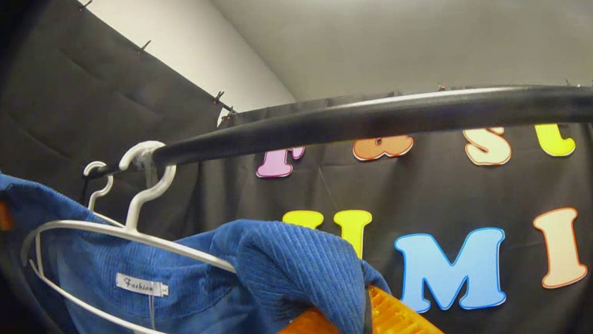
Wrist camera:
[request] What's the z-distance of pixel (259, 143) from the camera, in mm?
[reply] 125 millimetres.
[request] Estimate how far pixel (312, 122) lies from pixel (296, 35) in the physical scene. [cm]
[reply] 246.9 centimetres.
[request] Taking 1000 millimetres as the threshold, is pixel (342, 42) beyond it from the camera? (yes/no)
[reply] Yes.
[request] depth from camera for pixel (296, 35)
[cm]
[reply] 212.0 centimetres.
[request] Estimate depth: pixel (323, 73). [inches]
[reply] 99.6 inches.
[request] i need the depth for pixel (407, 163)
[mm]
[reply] 776 millimetres.
